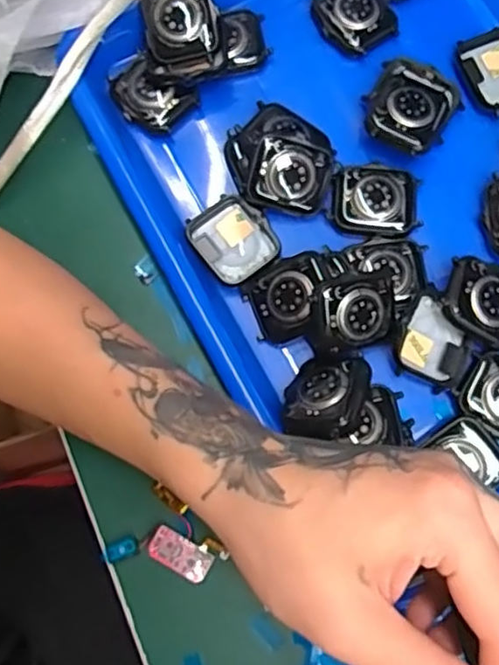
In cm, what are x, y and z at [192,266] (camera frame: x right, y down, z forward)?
(-3.0, -3.5, 33.4)

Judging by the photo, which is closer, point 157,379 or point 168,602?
point 157,379

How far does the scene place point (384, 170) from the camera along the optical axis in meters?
0.332

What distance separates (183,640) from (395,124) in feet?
0.898

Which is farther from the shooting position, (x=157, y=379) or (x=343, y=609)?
(x=157, y=379)

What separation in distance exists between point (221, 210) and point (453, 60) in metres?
0.157

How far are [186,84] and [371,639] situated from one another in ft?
0.906

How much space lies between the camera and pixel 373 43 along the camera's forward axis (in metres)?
0.348

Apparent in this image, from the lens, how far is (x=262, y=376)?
1.045ft

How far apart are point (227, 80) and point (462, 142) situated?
0.435 feet

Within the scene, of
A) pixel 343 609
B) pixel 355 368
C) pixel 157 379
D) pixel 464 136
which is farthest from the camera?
pixel 464 136

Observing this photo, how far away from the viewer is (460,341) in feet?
1.049

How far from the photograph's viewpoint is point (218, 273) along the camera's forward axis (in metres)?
0.329

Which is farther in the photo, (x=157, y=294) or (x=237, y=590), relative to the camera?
(x=157, y=294)

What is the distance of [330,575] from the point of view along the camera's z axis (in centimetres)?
20.5

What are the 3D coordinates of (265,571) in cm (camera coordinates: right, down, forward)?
(0.5, 8.0, 21.4)

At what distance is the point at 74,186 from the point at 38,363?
0.400ft

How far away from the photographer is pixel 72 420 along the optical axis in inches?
10.73

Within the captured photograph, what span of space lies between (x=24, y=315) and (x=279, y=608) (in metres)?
0.152

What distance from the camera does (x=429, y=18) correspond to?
1.162 ft

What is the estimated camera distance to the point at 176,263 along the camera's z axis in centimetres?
33.7

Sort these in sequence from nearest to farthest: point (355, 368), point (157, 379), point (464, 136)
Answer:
1. point (157, 379)
2. point (355, 368)
3. point (464, 136)

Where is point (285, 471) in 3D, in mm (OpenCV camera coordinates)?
(13, 48, 223)
